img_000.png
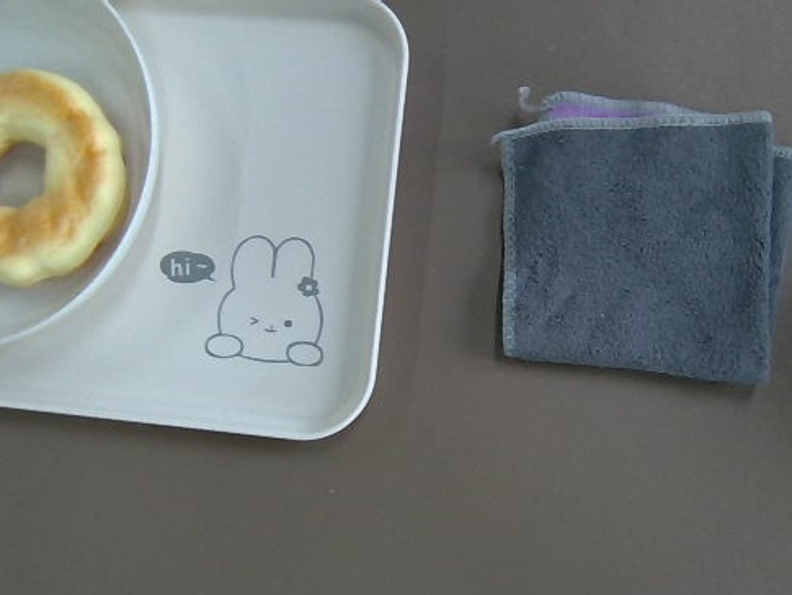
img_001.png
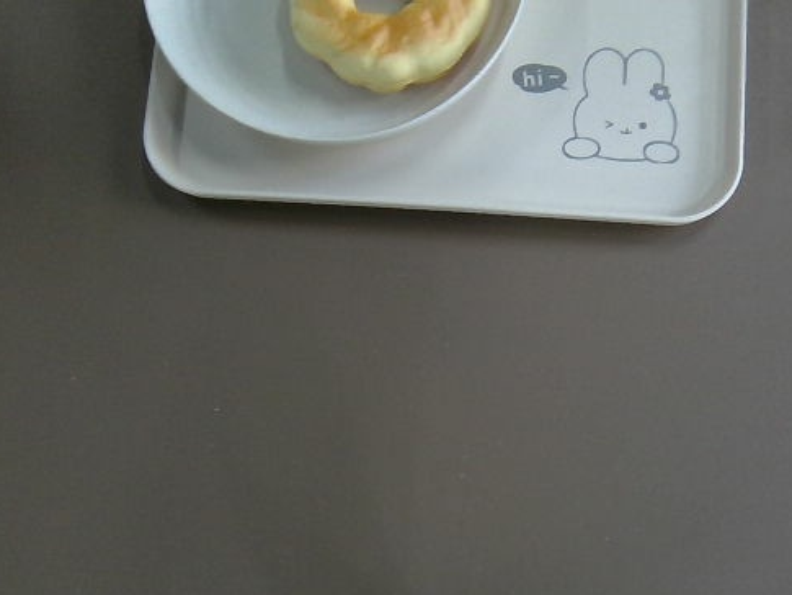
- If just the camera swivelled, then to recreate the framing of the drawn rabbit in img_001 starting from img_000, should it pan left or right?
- Left.
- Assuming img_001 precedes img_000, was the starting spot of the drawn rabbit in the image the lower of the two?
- No.
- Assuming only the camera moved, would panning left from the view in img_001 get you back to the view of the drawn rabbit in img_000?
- No.
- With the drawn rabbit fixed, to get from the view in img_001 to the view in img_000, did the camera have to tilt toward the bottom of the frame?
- No.
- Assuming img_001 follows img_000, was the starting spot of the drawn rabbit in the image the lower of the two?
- Yes.
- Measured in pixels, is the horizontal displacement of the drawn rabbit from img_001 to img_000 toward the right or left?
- Left.
